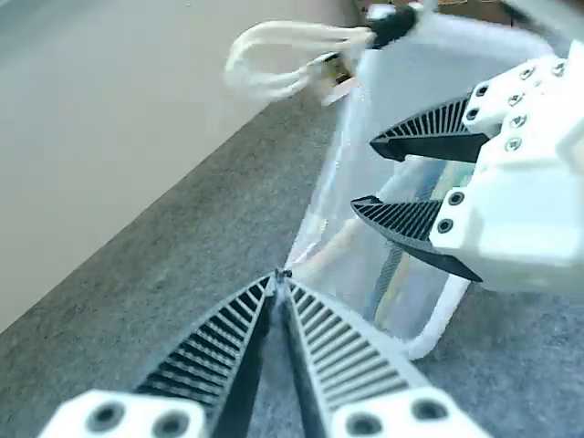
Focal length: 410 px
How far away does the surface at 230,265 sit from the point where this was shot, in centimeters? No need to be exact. 38
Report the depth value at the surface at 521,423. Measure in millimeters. 221
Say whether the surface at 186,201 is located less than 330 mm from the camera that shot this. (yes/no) no
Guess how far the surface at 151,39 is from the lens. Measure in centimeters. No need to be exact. 45
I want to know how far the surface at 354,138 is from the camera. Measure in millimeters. 263
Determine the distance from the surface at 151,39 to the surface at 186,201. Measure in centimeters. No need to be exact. 18
